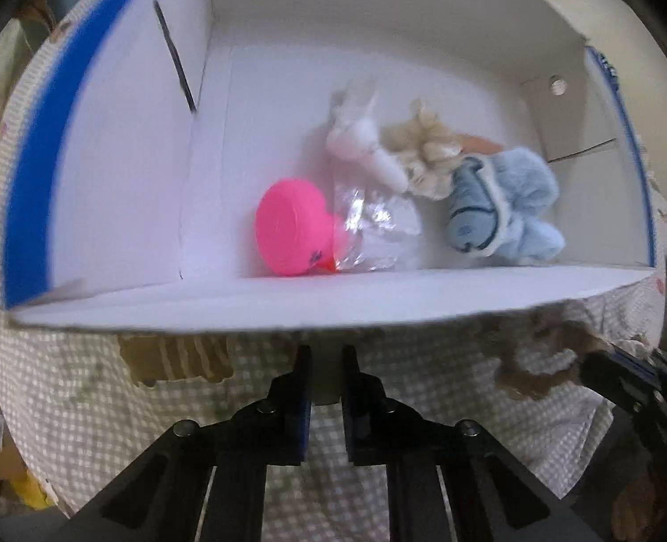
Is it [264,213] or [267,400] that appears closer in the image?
[267,400]

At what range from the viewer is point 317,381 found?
10.6cm

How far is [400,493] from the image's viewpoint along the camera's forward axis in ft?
0.152

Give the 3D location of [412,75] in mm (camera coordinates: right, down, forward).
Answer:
(62, -151, 164)

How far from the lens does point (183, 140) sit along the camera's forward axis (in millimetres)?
120

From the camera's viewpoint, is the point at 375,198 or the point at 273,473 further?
the point at 375,198

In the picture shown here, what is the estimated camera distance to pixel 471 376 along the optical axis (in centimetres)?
14.5

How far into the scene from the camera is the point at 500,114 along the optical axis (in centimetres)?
18.5

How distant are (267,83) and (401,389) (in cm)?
20.0

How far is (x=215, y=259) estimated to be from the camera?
13.4 centimetres

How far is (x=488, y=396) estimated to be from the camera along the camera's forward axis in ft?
0.458

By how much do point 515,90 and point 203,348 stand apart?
0.354 meters

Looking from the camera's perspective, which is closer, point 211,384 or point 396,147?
point 211,384

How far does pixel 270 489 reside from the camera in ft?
0.314

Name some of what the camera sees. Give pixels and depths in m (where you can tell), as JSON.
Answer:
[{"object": "pink toy", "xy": [291, 226], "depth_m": 0.113}, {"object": "light blue plush", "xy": [505, 200], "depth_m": 0.134}, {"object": "white plush", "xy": [364, 139], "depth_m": 0.124}, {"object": "clear plastic wrapper", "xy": [372, 227]}]

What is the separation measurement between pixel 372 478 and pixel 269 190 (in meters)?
0.151

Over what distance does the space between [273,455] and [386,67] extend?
232mm

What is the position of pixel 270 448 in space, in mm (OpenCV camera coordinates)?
(-17, 49, 63)
